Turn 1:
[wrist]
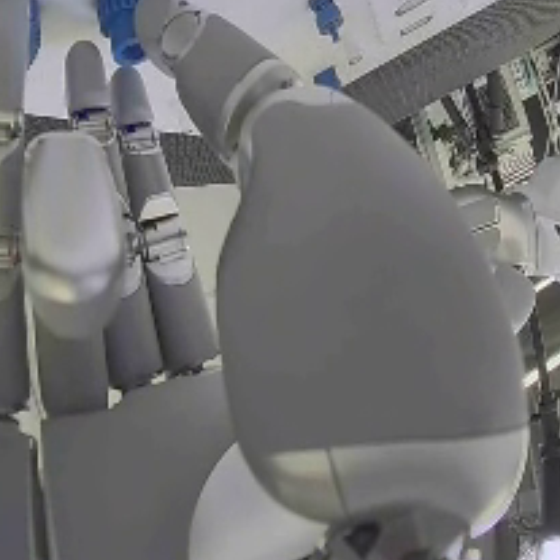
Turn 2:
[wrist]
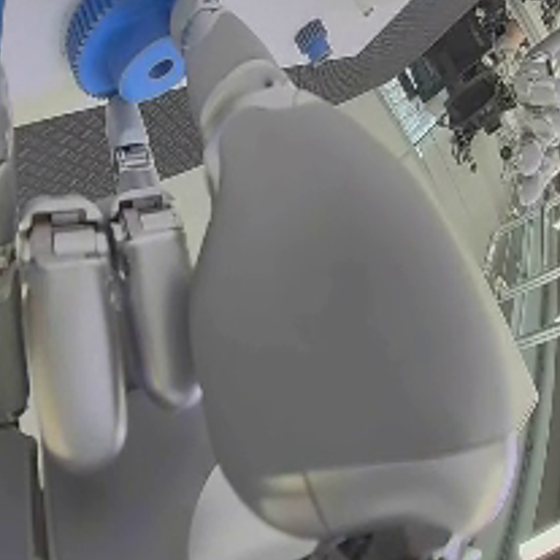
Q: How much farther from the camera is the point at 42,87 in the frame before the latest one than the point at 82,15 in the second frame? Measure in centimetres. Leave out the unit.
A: 4.5
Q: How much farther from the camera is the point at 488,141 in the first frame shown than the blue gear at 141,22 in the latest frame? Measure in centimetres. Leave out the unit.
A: 61.4
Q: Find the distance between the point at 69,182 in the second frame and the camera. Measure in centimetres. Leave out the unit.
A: 20.4
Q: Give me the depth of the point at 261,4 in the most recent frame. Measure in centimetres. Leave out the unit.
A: 15.5
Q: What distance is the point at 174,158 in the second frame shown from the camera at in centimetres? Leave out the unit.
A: 28.3
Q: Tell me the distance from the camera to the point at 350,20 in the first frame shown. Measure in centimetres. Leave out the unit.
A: 19.1
